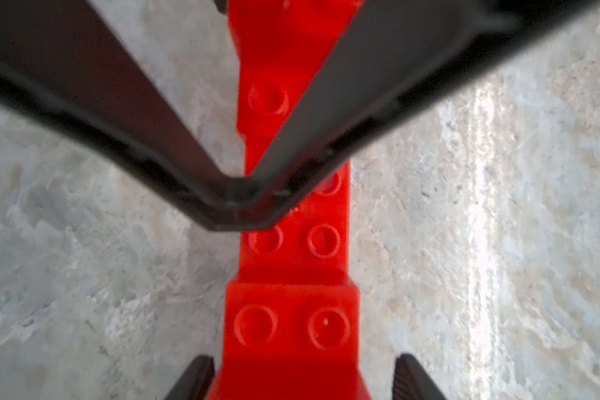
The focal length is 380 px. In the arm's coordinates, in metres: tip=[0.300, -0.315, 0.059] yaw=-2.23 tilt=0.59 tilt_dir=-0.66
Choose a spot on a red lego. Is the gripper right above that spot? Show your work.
Red lego: at (290, 336)
Spot straight below the gripper: (306, 368)
Gap right in the picture: about -0.003 m
Gap up in the picture: about 0.013 m
Picture right, in the arm's axes = (cos(yaw), sin(yaw)) = (cos(-2.23), sin(-2.23)) = (-0.612, -0.790)
Picture up, in the arm's axes = (-sin(yaw), cos(yaw)) = (0.790, -0.612)
Move = gap right * picture right + gap up * picture up = -0.003 * (-0.612, -0.790) + 0.013 * (0.790, -0.612) = (0.012, -0.006) m
New position = tip + move = (0.300, -0.315) + (0.012, -0.006) = (0.312, -0.321) m
Distance to move = sqrt(0.012^2 + (-0.006)^2) = 0.013 m
Lined up (within 0.02 m)? 0.013 < 0.02, so yes
